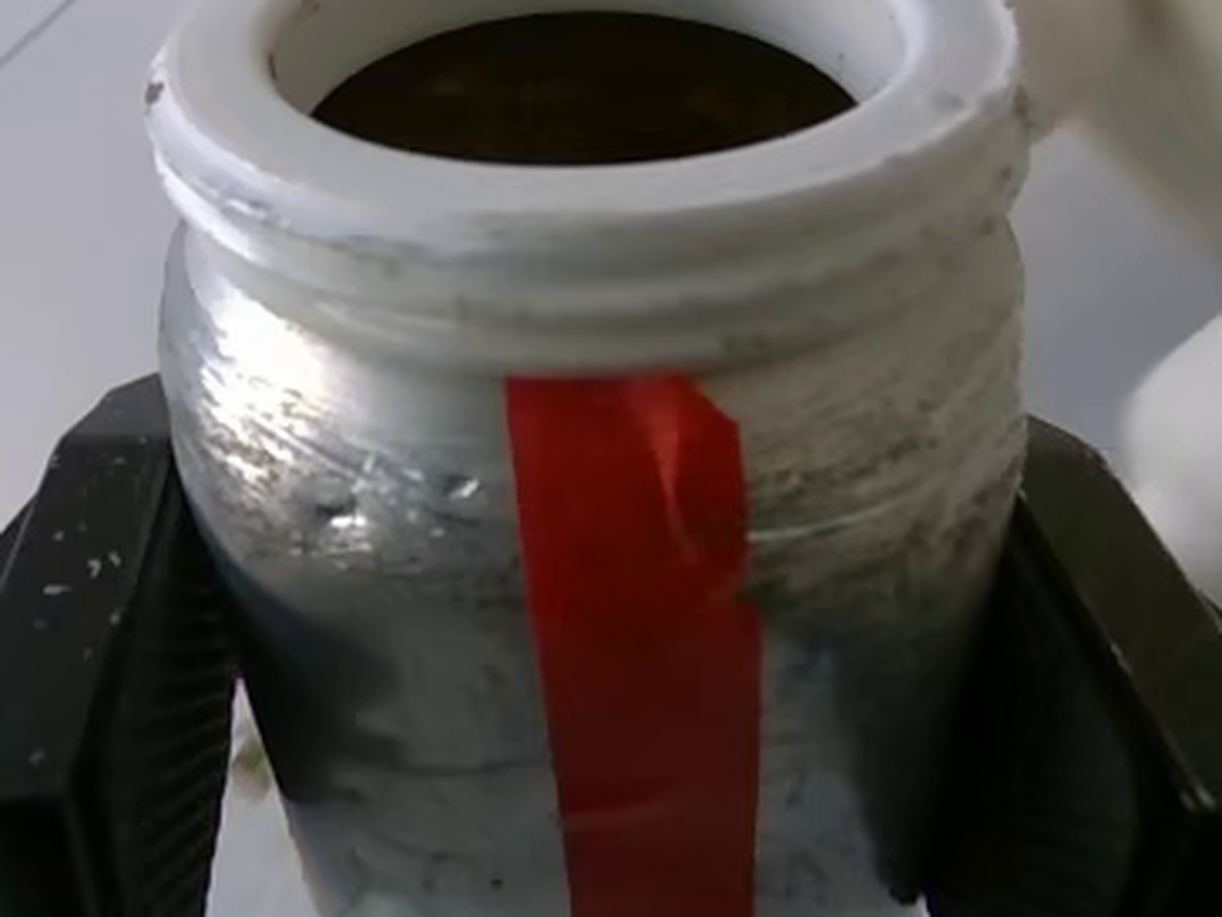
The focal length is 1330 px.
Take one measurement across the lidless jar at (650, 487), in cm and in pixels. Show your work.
Physical span ≈ 4.2 cm
Edge pixels: (186, 487), (1015, 487)
Span in pixels = 1015 - 186 = 829 px
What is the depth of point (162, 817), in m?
0.069
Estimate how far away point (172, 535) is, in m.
0.069
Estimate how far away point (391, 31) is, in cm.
7.2
